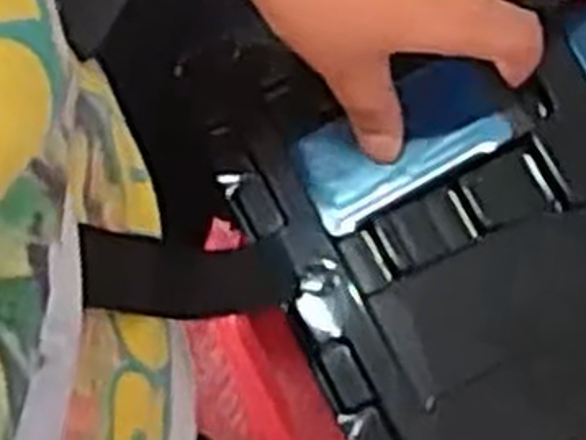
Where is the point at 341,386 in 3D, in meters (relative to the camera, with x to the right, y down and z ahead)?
(0.018, 0.063, 0.460)

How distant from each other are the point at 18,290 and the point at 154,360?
0.359 feet

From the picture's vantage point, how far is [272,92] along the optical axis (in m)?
0.494

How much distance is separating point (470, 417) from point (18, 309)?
24.0 cm

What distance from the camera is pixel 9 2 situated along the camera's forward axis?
0.218 metres

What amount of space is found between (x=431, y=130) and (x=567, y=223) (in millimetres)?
65

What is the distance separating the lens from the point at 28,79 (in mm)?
222

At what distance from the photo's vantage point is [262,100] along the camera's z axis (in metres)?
0.494

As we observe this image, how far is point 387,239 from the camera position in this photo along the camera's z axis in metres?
0.472

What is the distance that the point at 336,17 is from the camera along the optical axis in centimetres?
40.0

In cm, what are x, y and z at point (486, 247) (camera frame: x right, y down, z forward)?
(7.5, 1.1, 46.9)

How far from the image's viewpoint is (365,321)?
0.464 m

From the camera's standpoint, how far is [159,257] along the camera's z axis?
0.364 meters

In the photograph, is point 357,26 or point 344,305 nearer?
point 357,26

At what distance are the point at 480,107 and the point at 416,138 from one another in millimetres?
28

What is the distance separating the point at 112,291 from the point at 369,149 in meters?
0.161

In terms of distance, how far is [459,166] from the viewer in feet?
1.551

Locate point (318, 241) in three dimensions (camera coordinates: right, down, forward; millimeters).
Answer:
(10, 8, 474)

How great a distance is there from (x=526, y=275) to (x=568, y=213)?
30 mm

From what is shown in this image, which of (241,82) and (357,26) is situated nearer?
(357,26)
